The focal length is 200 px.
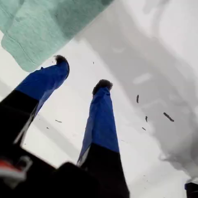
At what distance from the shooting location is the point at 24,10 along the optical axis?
19.8 cm

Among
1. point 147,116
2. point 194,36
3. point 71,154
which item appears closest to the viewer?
point 194,36

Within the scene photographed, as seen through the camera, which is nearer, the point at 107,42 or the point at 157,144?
the point at 107,42

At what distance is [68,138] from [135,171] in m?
0.112

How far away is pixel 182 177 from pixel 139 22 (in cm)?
21.6

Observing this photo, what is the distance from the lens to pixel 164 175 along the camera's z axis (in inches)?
11.38

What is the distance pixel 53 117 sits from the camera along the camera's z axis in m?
0.292

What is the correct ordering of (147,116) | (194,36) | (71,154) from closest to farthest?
(194,36) → (147,116) → (71,154)

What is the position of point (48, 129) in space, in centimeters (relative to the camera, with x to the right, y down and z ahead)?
(-7.9, 4.7, 31.3)

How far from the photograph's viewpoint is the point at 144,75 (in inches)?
8.08

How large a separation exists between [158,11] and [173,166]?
198 millimetres

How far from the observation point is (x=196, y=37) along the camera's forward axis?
0.555ft

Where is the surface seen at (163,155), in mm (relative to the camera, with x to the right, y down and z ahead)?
(83, 74, 267)

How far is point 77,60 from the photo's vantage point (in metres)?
0.220

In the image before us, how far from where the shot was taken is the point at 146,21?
17.3cm

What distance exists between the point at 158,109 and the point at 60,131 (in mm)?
154

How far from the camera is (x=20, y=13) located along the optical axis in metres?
0.201

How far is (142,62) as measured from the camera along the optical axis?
19.7cm

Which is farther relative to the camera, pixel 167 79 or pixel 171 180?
pixel 171 180

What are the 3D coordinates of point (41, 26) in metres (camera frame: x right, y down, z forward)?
(-0.059, -0.074, 0.205)

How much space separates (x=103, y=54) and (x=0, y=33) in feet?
0.404

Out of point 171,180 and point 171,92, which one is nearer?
point 171,92

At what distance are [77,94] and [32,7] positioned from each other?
0.107 metres
